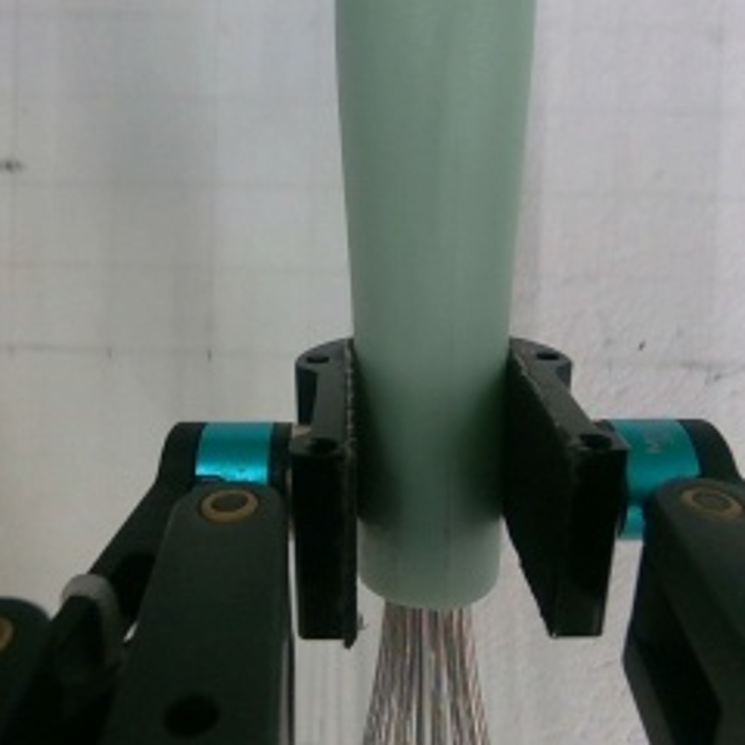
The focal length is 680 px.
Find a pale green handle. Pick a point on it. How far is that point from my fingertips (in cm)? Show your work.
Where the fingertips would meet: pixel (409, 411), depth ≈ 11.2 cm
Pale green handle: pixel (433, 54), depth ≈ 7.8 cm
Ahead = object depth − fingertip depth = 7.8 − 11.2 = -3.4 cm
Right of the fingertips ≈ 0.0 cm
Down from the fingertips ≈ -4.3 cm
Total distance = √(ahead² + right² + down²) = √((-3.4)² + 0.0² + (-4.3)²) = 5.5 cm
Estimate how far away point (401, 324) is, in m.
0.090
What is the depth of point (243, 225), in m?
0.157
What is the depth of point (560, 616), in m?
0.081
